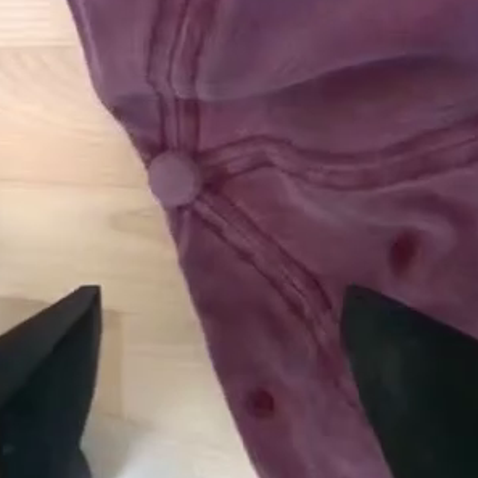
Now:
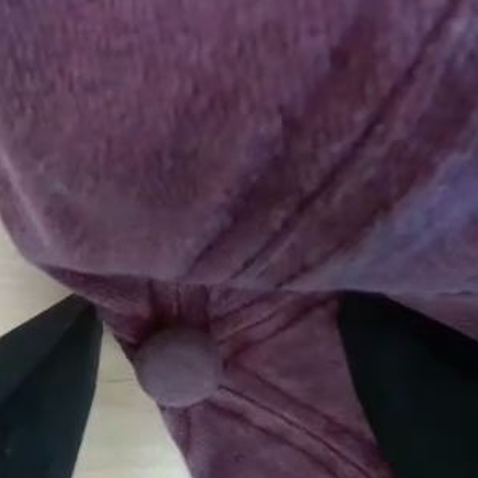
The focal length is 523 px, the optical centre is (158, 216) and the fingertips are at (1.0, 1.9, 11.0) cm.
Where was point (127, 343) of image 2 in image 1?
[145, 160]
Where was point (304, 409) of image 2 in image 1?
[265, 238]
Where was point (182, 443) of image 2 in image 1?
[174, 234]
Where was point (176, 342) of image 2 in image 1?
[171, 158]
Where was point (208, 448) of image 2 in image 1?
[191, 243]
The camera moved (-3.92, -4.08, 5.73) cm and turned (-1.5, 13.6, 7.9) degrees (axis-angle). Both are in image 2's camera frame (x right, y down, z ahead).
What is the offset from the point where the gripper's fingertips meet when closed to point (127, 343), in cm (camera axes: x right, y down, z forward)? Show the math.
Same point in image 1: (145, 160)
Lens distortion: small
With the camera's turn undone = (145, 160) rotated by (1.5, -13.6, -7.9) degrees = (9, 155)
Shift in y = 155 - 343 = -188 px
Pixels from centre = 155 - 216 = -61 px
Depth = (focal length * move down - pixels from centre * move ahead) / shift = (523 * (-4.08) - (-61) * 5.73) / (-188) = (-2133.84 - (-349.53)) / (-188) = -1784.31 / (-188) = 9.5 cm
Right of the camera = (x - centre x) * depth / focal length = (127 - 158) * 9.5 / 523 = -0.6 cm
Down from the camera = (y - centre y) * depth / focal length = (343 - 216) * 9.5 / 523 = 2.3 cm
Offset = (right, down, depth) - fingertips = (-0.6, 2.3, 9.5) - (1.0, 1.9, 11.0) = (-1.6, 0.4, -1.5) cm
Between the fingers? yes
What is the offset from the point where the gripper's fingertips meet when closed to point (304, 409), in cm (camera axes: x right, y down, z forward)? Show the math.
Same point in image 1: (265, 238)
Lens distortion: small
With the camera's turn undone = (265, 238) rotated by (1.5, -13.6, -7.9) degrees = (141, 218)
Shift in y = 218 - 409 = -191 px
Pixels from centre = 218 - 216 = 2 px
Depth = (focal length * move down - pixels from centre * move ahead) / shift = (523 * (-4.08) - 2 * 5.73) / (-191) = (-2133.84 - 11.46) / (-191) = -2145.3 / (-191) = 11.2 cm
Right of the camera = (x - centre x) * depth / focal length = (304 - 158) * 11.2 / 523 = 3.1 cm
Down from the camera = (y - centre y) * depth / focal length = (409 - 216) * 11.2 / 523 = 4.1 cm
Offset = (right, down, depth) - fingertips = (3.1, 4.1, 11.2) - (1.0, 1.9, 11.0) = (2.1, 2.2, 0.2) cm
Between the fingers? no
